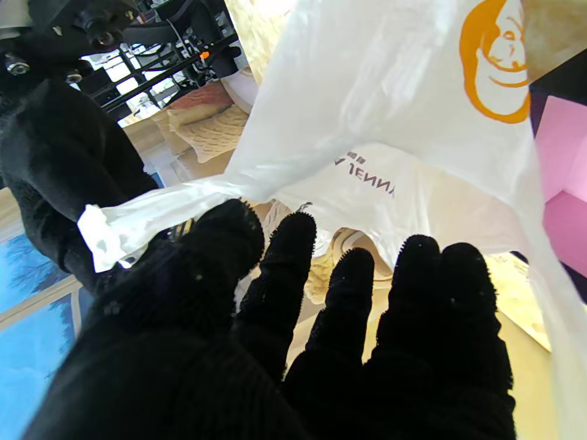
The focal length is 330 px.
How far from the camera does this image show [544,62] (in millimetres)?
224

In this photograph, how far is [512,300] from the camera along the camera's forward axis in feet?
1.308

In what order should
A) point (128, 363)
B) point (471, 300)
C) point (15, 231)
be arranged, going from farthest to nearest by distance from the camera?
point (15, 231), point (471, 300), point (128, 363)

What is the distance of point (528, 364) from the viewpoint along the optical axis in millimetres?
417

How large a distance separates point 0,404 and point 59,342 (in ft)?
0.357

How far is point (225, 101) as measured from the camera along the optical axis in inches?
41.51

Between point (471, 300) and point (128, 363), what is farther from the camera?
point (471, 300)

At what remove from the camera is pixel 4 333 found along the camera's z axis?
0.587m

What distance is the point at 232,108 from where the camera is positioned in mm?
1034

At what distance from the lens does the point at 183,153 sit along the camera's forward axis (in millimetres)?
914

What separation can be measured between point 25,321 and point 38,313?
0.025 meters

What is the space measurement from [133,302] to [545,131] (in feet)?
0.752

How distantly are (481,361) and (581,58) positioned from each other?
6.63 inches

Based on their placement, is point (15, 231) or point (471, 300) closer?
point (471, 300)

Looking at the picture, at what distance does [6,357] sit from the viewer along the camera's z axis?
0.548 meters

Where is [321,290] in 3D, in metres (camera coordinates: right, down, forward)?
(0.043, 0.108, 0.510)

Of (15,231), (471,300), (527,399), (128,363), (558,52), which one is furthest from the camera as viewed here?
(15,231)

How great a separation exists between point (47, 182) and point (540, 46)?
304mm

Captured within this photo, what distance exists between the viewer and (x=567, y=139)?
216mm

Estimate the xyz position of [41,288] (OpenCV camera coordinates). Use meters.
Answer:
(-0.503, 0.136, 0.659)

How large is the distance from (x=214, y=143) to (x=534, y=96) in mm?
826

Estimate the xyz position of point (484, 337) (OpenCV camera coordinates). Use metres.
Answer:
(0.055, 0.034, 0.095)
